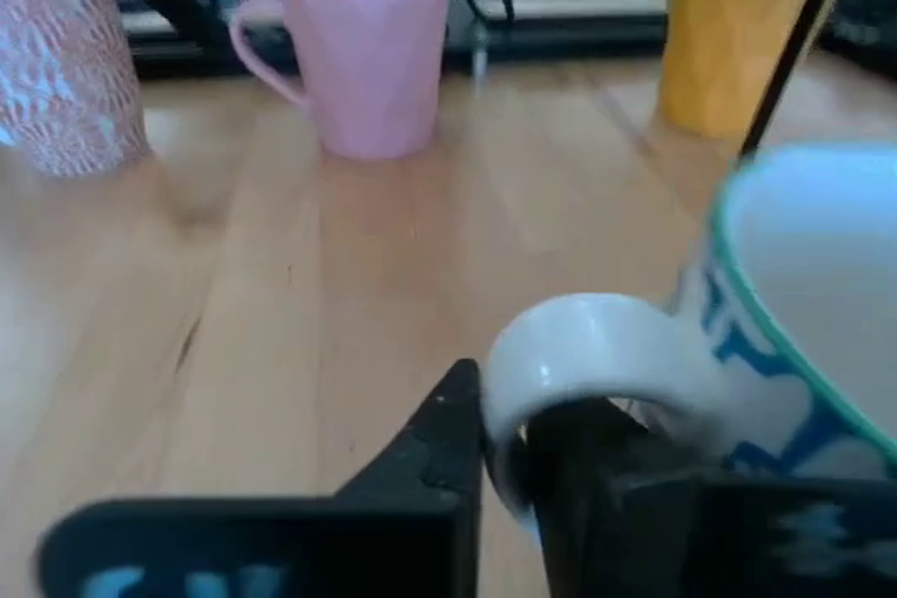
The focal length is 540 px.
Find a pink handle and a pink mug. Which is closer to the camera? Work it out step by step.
Pink handle: at (263, 72), depth ~ 30.7 cm
Pink mug: at (366, 40), depth ~ 26.6 cm
Compare the depths: 26.6 < 30.7
Closer: pink mug
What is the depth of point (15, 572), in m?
0.147
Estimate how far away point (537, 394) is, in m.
0.081
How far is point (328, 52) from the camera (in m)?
0.274
